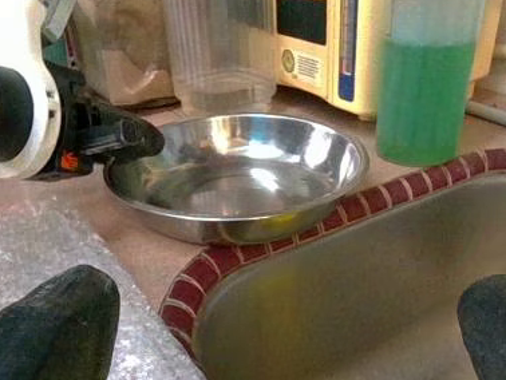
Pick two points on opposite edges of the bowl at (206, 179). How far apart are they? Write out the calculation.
Actual size ≈ 15.2 cm
Edges: (105, 179), (362, 179)
Size in pixels = 362 − 105 = 257 px
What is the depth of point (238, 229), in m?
0.290
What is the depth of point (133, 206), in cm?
29.9
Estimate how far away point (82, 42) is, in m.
0.487
